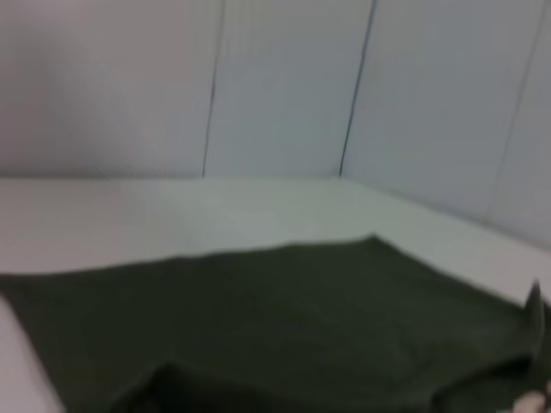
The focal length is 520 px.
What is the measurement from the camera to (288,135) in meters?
1.148

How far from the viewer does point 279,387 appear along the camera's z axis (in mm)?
392

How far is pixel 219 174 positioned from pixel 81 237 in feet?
1.505

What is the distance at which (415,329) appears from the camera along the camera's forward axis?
1.695 ft

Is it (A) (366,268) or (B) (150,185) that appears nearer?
(A) (366,268)

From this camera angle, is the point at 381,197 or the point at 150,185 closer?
the point at 150,185

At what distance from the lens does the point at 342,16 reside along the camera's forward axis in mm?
1144

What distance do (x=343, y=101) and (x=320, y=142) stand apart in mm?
109

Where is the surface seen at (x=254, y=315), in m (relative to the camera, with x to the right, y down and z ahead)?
(-0.014, 0.100, 0.498)

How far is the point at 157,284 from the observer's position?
1.755ft

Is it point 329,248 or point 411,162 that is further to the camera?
point 411,162

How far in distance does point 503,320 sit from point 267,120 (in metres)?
0.667

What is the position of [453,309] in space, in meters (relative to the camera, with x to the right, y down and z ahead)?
(0.201, 0.109, 0.578)

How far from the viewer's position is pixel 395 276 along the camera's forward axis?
2.142 ft

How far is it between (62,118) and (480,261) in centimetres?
69.4

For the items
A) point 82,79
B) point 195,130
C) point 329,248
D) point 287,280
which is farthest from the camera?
point 195,130

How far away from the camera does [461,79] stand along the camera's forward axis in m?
1.030

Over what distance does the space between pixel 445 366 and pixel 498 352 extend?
0.231ft

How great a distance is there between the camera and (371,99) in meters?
1.204

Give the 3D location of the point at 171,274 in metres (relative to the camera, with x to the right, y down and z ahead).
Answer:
(-0.105, 0.070, 0.562)

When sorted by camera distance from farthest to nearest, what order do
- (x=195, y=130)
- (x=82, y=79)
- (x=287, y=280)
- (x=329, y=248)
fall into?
(x=195, y=130)
(x=82, y=79)
(x=329, y=248)
(x=287, y=280)

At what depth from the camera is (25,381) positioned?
35.8 cm

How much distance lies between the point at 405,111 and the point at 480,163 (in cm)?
21.0
